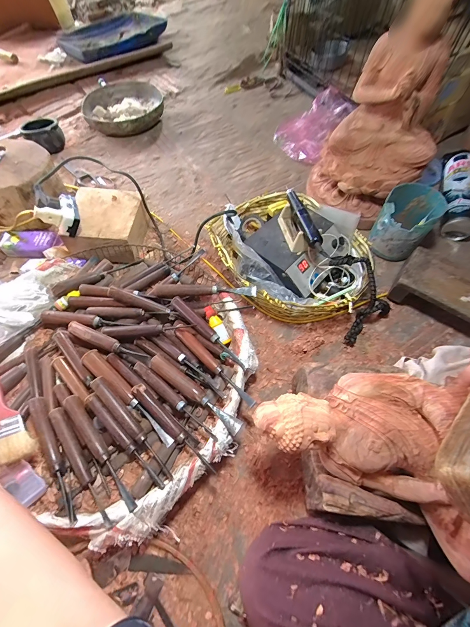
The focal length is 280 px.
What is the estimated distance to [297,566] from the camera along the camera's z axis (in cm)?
31.3

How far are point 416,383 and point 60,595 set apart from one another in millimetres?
405

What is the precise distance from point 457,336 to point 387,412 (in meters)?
0.37

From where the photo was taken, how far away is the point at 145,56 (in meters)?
1.06

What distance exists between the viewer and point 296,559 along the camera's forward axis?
32.2 cm

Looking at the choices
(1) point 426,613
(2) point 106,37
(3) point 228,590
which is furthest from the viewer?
(2) point 106,37

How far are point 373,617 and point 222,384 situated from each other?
0.32 metres

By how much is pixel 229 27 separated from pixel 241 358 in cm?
135.1

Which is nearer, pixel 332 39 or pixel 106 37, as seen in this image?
pixel 332 39

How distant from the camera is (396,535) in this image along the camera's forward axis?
1.291 feet

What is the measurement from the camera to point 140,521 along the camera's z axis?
36.3cm

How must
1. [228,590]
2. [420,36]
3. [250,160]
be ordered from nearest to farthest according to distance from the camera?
1. [228,590]
2. [420,36]
3. [250,160]

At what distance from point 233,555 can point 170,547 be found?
9.2cm

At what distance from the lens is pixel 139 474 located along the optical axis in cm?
40.3

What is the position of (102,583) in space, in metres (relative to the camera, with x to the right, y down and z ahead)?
(-0.186, 0.380, 0.372)

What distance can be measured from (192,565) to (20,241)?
2.318 feet

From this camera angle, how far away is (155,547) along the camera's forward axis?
39.6 cm

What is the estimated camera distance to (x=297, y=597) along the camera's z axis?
0.30 m

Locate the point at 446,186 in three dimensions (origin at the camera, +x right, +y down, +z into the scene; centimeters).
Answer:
(51.7, -30.5, 72.6)

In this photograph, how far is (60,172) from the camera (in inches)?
30.78

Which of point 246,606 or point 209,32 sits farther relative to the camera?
point 209,32

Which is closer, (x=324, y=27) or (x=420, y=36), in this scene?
(x=420, y=36)

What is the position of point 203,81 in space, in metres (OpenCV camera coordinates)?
(-0.109, -0.781, 1.012)
